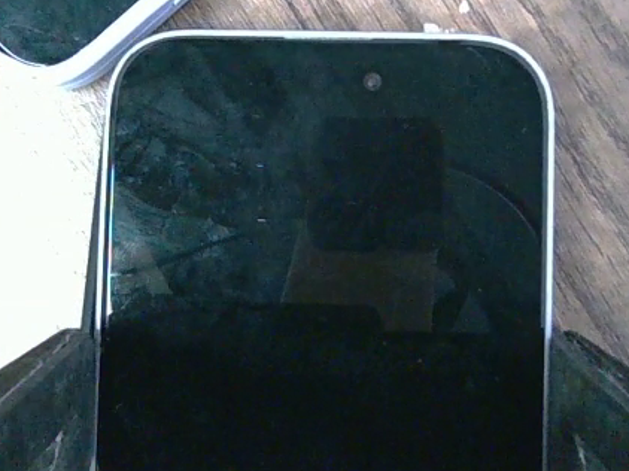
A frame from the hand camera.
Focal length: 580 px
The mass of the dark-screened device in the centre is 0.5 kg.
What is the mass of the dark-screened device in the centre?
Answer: 0.5 kg
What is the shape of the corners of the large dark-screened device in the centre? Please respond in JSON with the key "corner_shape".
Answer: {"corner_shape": "rounded"}
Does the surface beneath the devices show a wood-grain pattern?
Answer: Yes, the surface shows a wood-grain pattern.
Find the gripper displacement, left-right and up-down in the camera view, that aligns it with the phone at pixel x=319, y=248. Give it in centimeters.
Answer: Right 0.0 cm, then up 2.1 cm.
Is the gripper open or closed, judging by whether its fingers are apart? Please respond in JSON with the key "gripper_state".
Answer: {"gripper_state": "open"}
